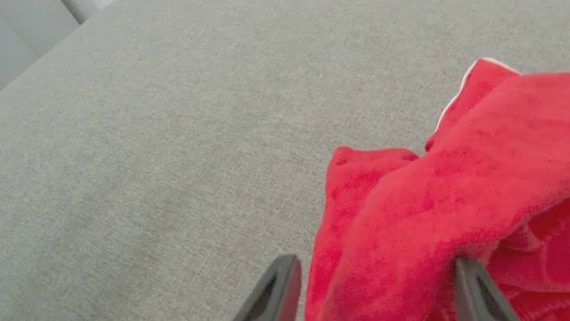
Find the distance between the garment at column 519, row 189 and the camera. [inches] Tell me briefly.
In this image, the depth of the garment at column 519, row 189 is roughly 4.1 inches.

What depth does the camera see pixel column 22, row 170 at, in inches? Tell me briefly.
From the lens, pixel column 22, row 170 is about 13.9 inches away.

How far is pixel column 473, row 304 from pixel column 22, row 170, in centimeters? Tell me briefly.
Pixel column 473, row 304 and pixel column 22, row 170 sit about 35.4 centimeters from each other.

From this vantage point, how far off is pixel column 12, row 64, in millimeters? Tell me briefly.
Pixel column 12, row 64 has a depth from the camera of 1077 millimeters.

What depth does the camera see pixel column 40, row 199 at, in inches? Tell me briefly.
In this image, the depth of pixel column 40, row 199 is roughly 12.6 inches.

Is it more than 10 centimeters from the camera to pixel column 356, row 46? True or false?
true

